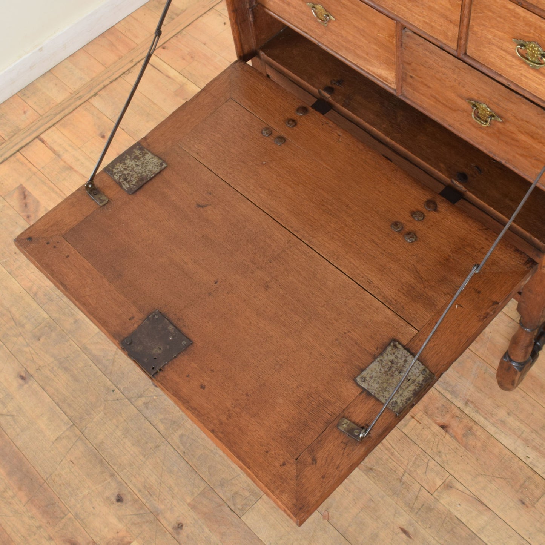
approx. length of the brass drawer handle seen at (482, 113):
8 centimetres.
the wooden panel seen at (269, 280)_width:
83 centimetres.
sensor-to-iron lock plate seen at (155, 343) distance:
210 centimetres.
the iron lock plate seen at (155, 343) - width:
12 centimetres.
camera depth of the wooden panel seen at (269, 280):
215 centimetres.
